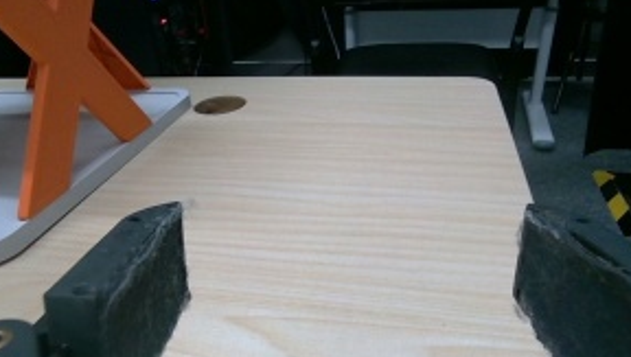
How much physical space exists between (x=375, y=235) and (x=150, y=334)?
18.8 centimetres

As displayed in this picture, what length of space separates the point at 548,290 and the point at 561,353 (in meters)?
0.011

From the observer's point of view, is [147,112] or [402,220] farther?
[147,112]

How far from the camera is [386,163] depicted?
325 mm

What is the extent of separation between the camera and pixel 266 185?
1.017 ft

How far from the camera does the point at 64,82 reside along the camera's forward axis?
11.27 inches

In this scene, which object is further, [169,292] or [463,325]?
[463,325]

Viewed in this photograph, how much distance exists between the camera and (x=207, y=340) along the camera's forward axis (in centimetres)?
19.7

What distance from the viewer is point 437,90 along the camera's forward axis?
44.1 cm

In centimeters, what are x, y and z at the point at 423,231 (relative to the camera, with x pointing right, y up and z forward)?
(5.8, -2.8, 25.5)

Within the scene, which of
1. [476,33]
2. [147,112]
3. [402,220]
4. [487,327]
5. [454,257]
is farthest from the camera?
[476,33]

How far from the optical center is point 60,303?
0.061m

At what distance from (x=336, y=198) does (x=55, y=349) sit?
234mm

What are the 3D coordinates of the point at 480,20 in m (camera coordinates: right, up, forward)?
(0.574, 0.547, 1.683)

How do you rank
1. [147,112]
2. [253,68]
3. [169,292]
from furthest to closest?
[253,68] > [147,112] > [169,292]

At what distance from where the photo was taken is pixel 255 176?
1.053ft

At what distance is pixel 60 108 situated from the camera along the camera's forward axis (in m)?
0.283

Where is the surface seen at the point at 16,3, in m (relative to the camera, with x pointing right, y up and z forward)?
(-0.157, 0.092, 0.250)

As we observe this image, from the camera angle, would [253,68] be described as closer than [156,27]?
No

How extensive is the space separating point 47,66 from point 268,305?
0.622 ft

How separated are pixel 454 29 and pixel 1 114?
62.06 inches

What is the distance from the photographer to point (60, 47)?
0.923ft

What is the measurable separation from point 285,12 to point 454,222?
6.925 ft
